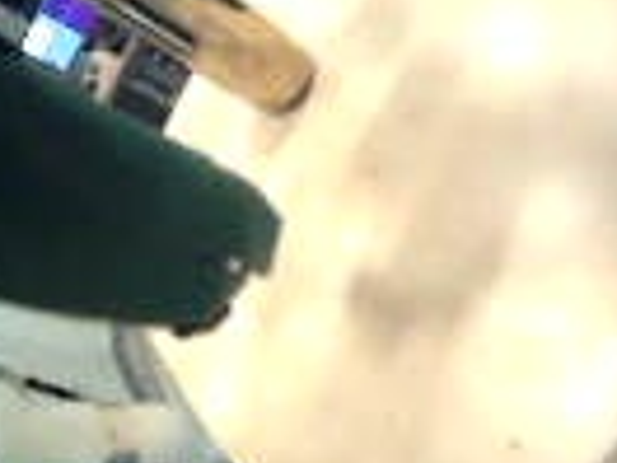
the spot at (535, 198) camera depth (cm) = 22.7
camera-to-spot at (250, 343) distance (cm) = 39.0
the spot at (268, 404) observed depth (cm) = 35.4
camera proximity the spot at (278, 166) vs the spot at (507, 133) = spot at (507, 133)
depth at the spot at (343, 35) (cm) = 39.9
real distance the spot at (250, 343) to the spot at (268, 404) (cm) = 6.9
